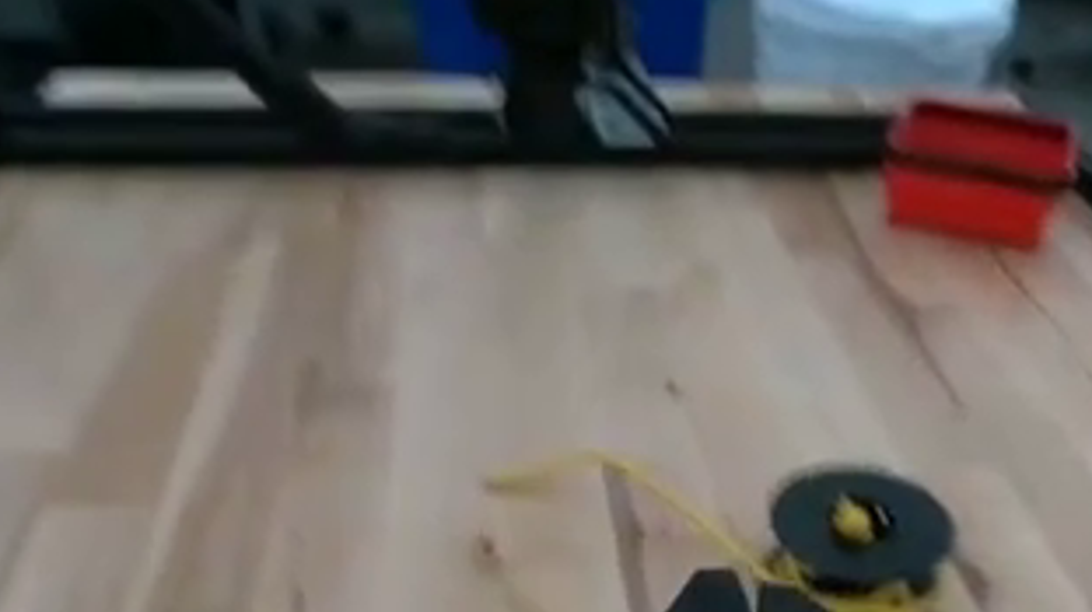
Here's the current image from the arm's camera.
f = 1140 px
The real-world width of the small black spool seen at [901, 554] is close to 2.6 inches.
